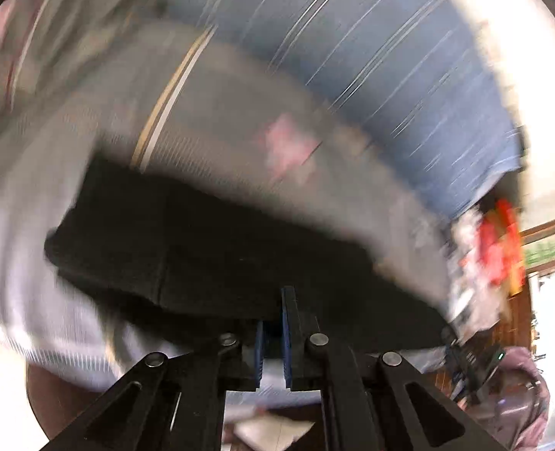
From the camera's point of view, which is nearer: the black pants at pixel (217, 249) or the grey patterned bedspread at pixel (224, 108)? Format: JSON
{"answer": "black pants"}
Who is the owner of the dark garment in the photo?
The photo cannot show that.
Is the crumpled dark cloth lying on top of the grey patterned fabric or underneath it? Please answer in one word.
On
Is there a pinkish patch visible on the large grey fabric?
Yes, a pinkish patch is visible on the grey fabric.
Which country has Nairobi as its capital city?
Kenya
